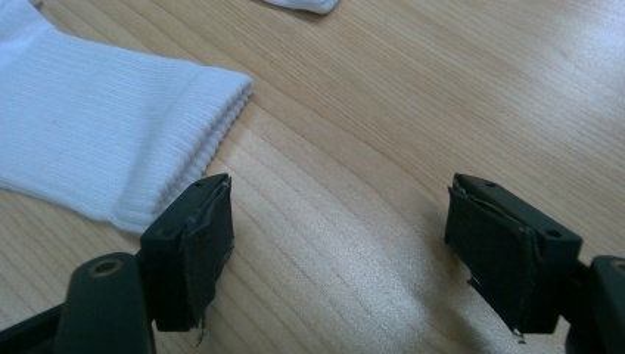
Q: I'm trying to figure out if the cuff at 95,133 or pixel 239,49 is closer to the camera. Which?
A: cuff at 95,133
Q: need distance the cuff at 95,133 to pixel 238,58
In millimetres, please. Digits only.
A: 66
Q: Could you estimate how far pixel 210,186 is from the camera (millimetres)? Digits only.
A: 84
Q: which one closer to camera, pixel 170,33 or pixel 382,183?
A: pixel 382,183
Q: Which is farther from the spot the photo was taken from, pixel 80,217 or pixel 238,58?
A: pixel 238,58
Q: distance from camera to pixel 401,292 (millimetres)? Digits only.
A: 98
Q: Give an estimate of the distance between pixel 170,33 and pixel 382,183. In millimetres, please. Digits only.
A: 123
